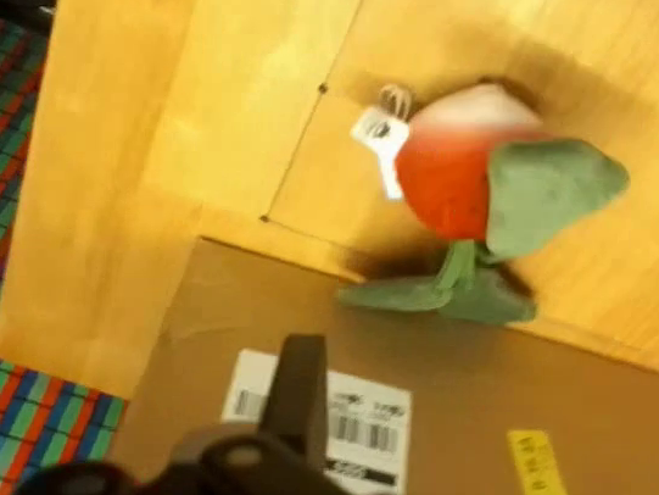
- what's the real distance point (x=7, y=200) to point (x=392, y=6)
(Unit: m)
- Looks like 0.822 metres.
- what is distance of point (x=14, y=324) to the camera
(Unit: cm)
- The camera is 66.9 centimetres from point (x=14, y=324).
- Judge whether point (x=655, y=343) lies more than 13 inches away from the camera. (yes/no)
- yes
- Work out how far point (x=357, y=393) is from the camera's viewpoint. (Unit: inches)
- About 20.2 inches from the camera.
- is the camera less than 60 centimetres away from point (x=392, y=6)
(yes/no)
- yes
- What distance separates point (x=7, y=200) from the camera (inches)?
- Maybe 45.2 inches.
